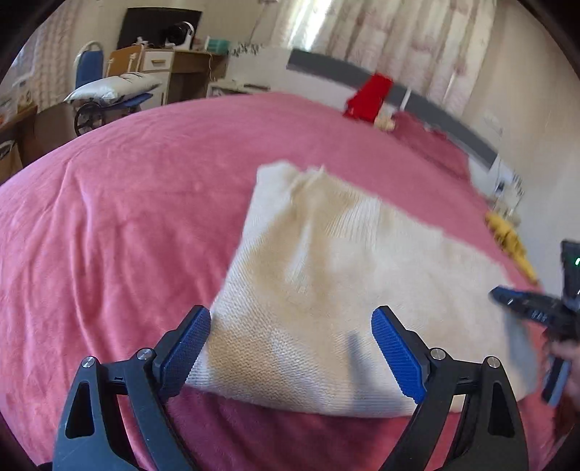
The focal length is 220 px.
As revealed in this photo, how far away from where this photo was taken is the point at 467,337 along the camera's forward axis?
0.528ft

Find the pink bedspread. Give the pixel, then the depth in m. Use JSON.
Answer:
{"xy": [127, 217], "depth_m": 0.183}

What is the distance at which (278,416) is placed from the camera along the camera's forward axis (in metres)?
0.106

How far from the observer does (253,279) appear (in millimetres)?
143

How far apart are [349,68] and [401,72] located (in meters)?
0.421

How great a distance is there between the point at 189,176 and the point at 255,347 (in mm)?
232

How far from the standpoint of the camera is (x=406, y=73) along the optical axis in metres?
1.077

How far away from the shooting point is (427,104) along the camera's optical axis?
1.130 metres

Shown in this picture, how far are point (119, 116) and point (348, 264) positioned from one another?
120.8 cm

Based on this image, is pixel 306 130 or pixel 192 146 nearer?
pixel 192 146

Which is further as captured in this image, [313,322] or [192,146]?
[192,146]

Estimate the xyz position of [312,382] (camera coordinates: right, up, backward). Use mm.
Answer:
(14, -79, -108)

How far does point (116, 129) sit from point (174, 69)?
5.171ft

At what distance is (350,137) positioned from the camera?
0.686 m

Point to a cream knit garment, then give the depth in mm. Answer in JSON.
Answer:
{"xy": [326, 272], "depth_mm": 172}

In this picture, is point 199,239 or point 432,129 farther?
point 432,129

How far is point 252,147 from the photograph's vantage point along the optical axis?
376 millimetres

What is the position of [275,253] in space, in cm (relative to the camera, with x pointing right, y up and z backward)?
(-0.9, -0.8, -16.6)

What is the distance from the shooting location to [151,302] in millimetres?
141
